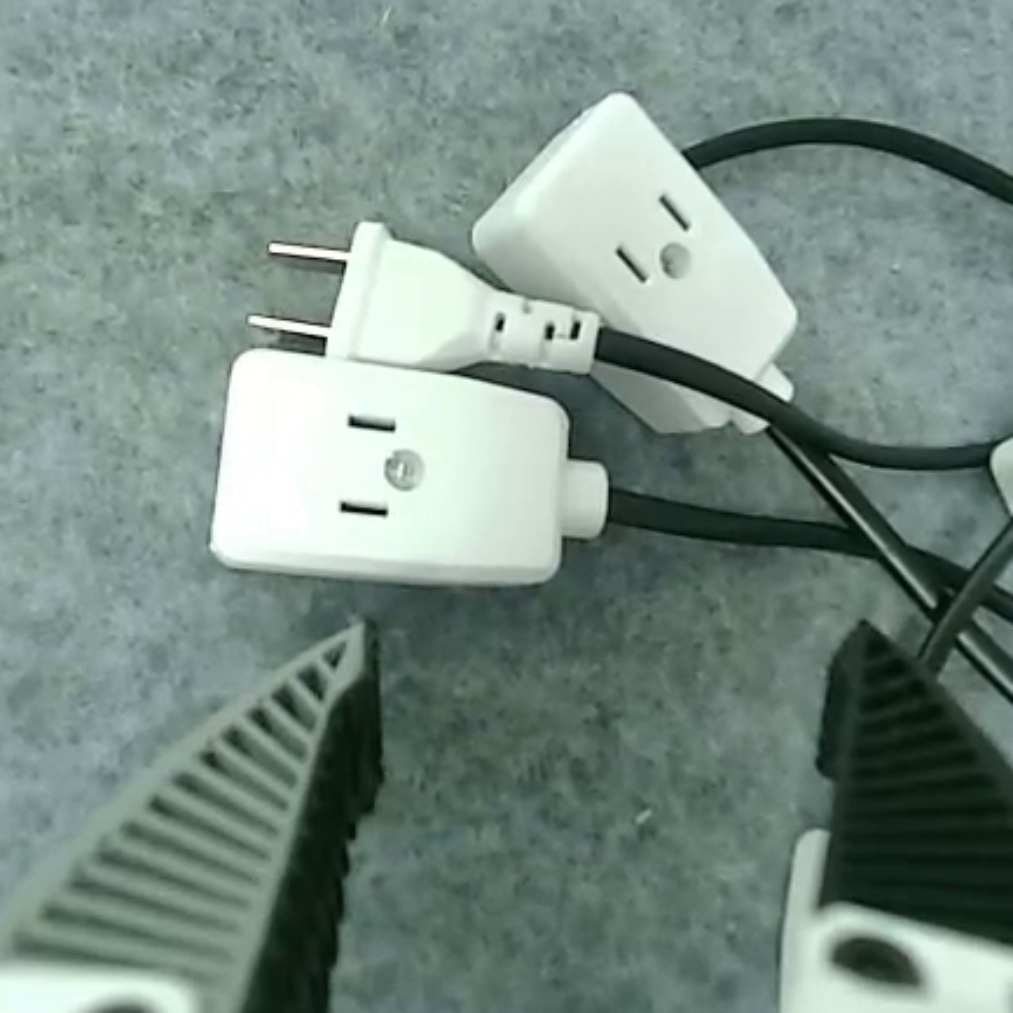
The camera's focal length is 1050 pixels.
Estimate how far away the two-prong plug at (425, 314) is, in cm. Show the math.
True span: about 1.8 cm
Edge pixels: (417, 368), (435, 252)
Apparent span = sqrt((435 - 417)^2 + (368 - 252)^2) = 117 px
Depth = focal length * true span / apparent span = 1050 * 1.8 / 117 = 16.2 cm
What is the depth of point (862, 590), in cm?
18.4
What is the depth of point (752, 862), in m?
0.167
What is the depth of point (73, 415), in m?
0.158
